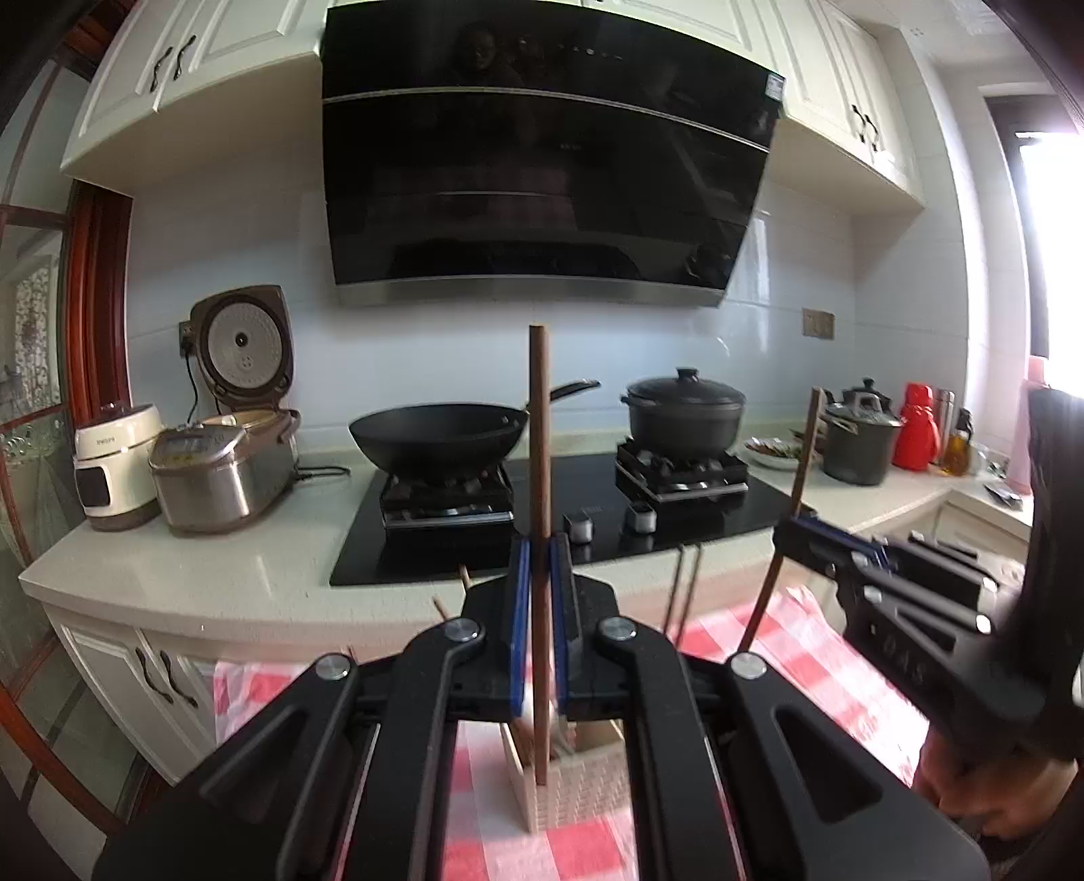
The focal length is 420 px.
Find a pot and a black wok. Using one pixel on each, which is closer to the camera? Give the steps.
Pot: pixel (686, 417), depth ≈ 69.6 cm
Black wok: pixel (427, 442), depth ≈ 57.5 cm
Comparison: 57.5 < 69.6
Closer: black wok
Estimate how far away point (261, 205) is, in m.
0.727
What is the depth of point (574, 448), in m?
1.027
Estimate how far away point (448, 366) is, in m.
0.953
